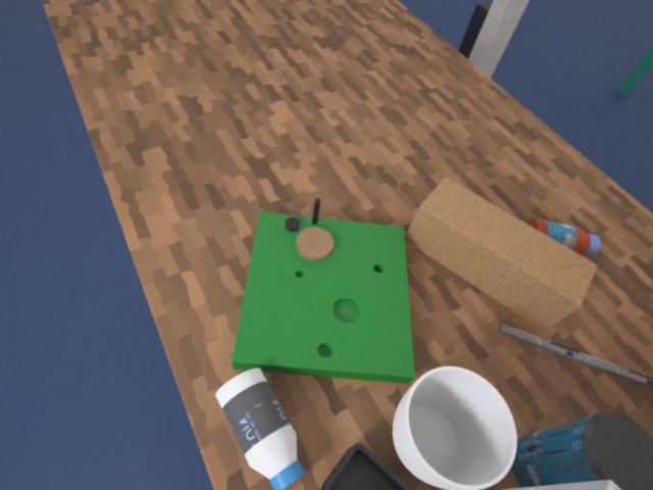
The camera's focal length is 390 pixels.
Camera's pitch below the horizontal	55°
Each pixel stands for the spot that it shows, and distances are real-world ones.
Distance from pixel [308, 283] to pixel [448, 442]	225 millimeters
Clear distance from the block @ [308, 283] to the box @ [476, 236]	7 millimeters
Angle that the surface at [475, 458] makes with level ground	79°
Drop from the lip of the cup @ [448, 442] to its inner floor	90 millimeters
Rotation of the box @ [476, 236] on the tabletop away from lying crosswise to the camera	38°
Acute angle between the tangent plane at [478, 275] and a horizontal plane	90°
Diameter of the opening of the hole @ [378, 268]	12 millimeters
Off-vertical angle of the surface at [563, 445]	0°
